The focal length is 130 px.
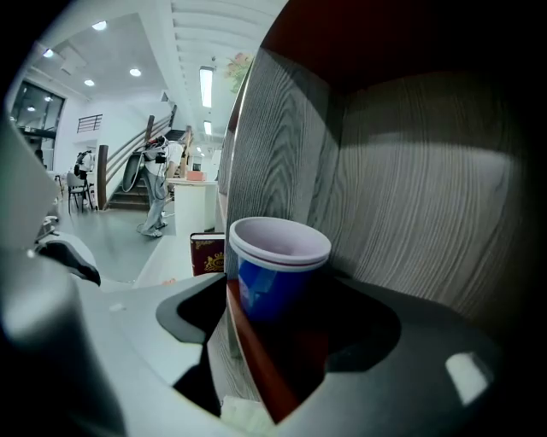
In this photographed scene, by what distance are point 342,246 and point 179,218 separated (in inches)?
53.01

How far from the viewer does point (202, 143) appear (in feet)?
9.854

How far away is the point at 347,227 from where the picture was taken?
143 mm

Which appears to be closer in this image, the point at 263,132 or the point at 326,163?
the point at 263,132

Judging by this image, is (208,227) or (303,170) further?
(208,227)

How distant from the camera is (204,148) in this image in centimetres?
307.0

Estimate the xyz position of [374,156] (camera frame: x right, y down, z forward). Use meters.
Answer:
(0.108, -0.064, 0.111)

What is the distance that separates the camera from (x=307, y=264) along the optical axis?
6.1cm

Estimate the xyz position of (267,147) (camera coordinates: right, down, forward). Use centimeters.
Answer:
(-0.7, -6.7, 11.6)

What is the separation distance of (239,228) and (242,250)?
2.8cm

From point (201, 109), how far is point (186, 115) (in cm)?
67.8

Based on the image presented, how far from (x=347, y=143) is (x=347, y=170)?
0.119ft

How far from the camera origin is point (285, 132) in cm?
11.9

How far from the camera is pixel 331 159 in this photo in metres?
0.152

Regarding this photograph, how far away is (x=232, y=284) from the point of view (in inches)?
5.33

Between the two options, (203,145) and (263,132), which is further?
(203,145)

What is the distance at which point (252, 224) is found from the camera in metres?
0.098
